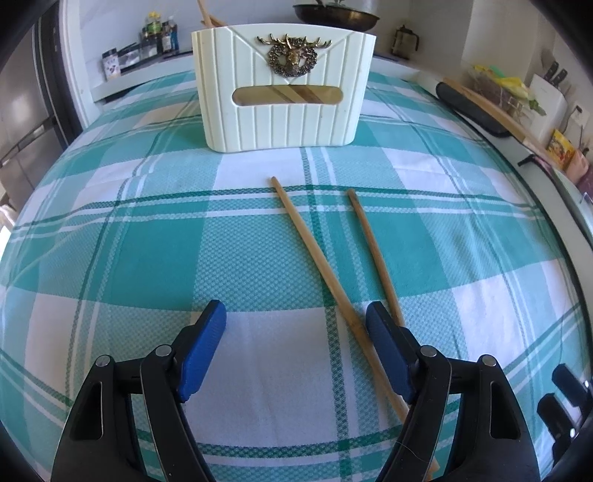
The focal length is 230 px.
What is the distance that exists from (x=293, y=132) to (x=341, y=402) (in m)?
0.216

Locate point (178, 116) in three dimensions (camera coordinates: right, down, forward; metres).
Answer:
(-0.172, -0.190, 0.267)

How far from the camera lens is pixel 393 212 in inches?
6.77

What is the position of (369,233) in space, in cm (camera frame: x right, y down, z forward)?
(5.2, -0.8, 15.3)

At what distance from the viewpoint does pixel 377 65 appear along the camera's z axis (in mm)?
471

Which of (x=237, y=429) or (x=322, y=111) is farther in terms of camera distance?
(x=322, y=111)

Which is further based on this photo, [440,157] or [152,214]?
[440,157]

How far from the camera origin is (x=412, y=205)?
0.180 m

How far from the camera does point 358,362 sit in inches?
4.19

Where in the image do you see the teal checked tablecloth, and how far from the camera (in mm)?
(148, 259), 135 mm

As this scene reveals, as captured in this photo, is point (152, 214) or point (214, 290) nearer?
point (214, 290)

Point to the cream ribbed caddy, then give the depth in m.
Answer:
[283, 101], 0.172 m

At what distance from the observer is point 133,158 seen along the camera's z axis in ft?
0.672

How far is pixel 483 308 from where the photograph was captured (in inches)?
4.91

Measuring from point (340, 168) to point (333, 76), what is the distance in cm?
8.7

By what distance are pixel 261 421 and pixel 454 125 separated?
1.758ft

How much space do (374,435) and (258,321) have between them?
9.1cm

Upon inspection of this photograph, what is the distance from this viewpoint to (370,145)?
0.232 m

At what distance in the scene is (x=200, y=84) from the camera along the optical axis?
0.149m

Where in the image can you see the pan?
[335,14]
